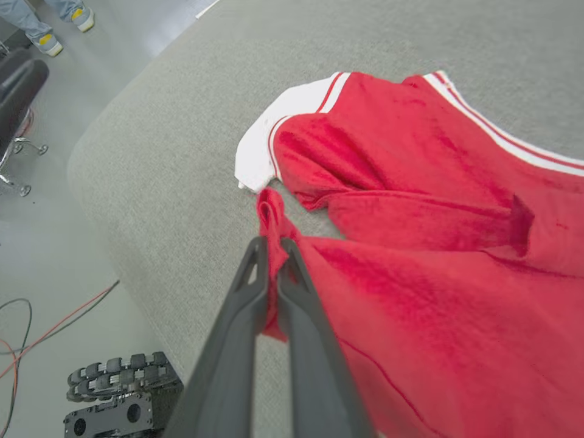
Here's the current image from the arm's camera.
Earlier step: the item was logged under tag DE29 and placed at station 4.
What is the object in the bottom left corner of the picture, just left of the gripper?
It is a black mechanical device with a chain of linked segments on top.
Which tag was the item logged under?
The item was logged under tag DE29.
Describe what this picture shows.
A gripper pinches a piece of red fabric with white trim that lies on a grey surface, with a pale floor, cables and someone's feet visible to the left.
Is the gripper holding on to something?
Yes, it is.
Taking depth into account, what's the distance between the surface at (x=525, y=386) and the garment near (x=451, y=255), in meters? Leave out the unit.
0.069
